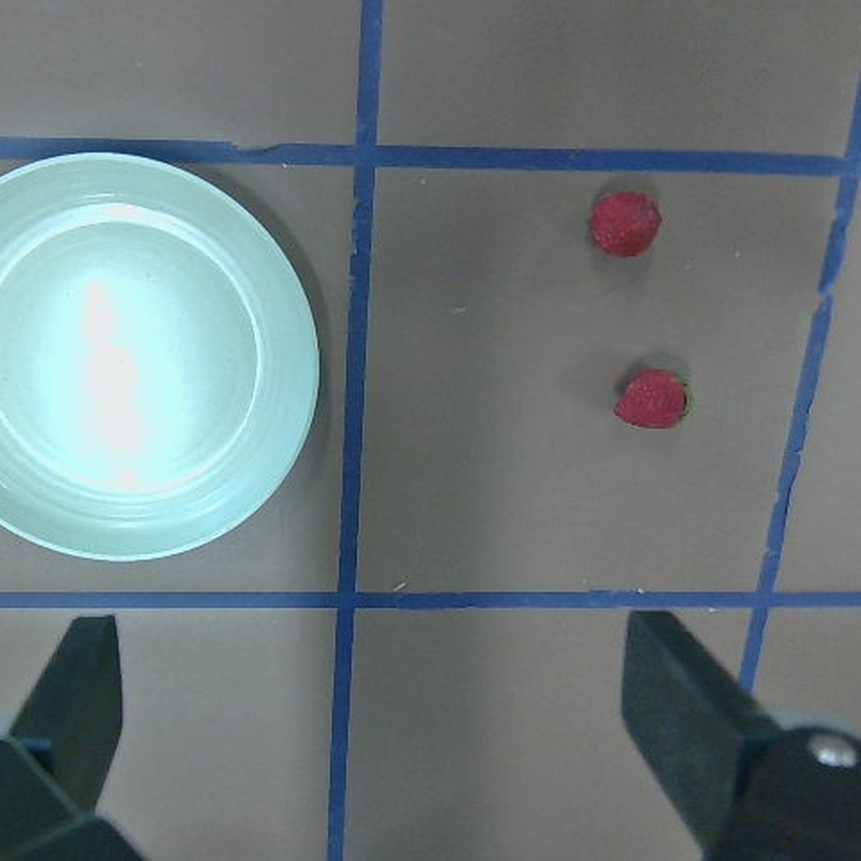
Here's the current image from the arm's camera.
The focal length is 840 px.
What's the grasp width for the strawberry near (657, 399) (centimetres)? Roughly is fine. Answer in JSON.
Answer: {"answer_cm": 3}
Please report the distance between the lens and the strawberry near (657, 399). Use centimetres. Roughly is fine. Answer in JSON.
Answer: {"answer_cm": 41}
